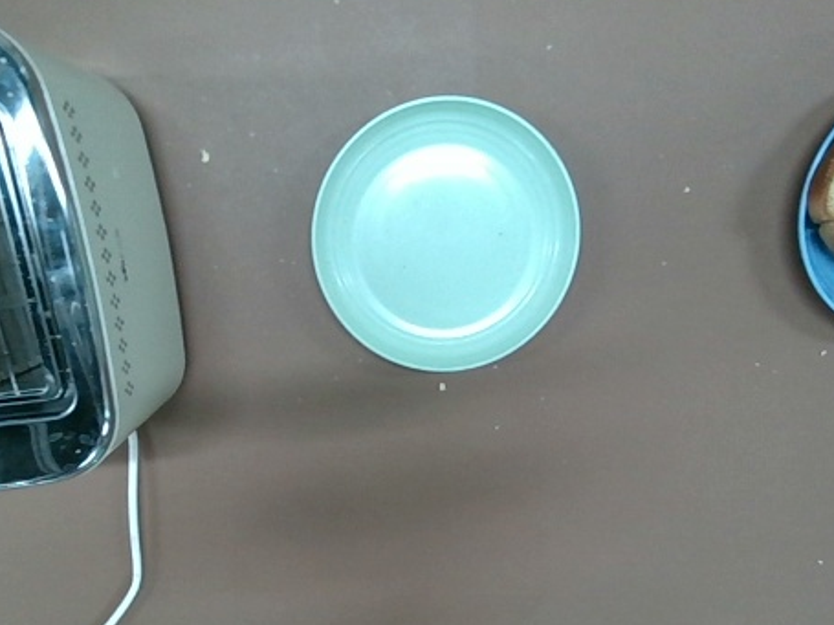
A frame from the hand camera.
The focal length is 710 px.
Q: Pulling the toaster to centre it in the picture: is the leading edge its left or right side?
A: right
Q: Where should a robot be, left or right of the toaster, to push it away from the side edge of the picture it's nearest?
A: left
